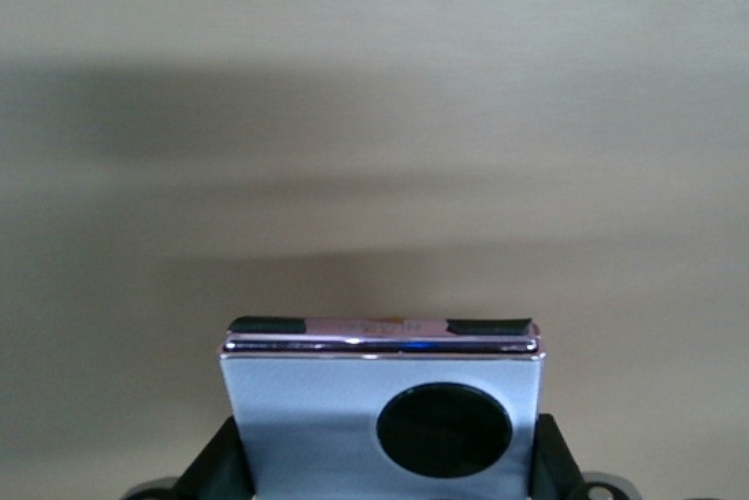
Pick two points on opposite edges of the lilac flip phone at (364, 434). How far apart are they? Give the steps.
Real span ≈ 7.3 cm
Endpoints: (241, 434), (531, 434)
Apparent span = 531 - 241 = 290 px
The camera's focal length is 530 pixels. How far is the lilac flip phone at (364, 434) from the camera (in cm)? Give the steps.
Distance = focal length × real span / apparent span = 530 × 7.3 / 290 = 13.3 cm
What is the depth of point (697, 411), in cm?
25.5
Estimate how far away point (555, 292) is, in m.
0.219
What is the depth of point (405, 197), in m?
0.195
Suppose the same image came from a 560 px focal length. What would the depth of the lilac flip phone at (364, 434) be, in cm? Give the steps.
Distance = focal length × real span / apparent span = 560 × 7.3 / 290 = 14.1 cm
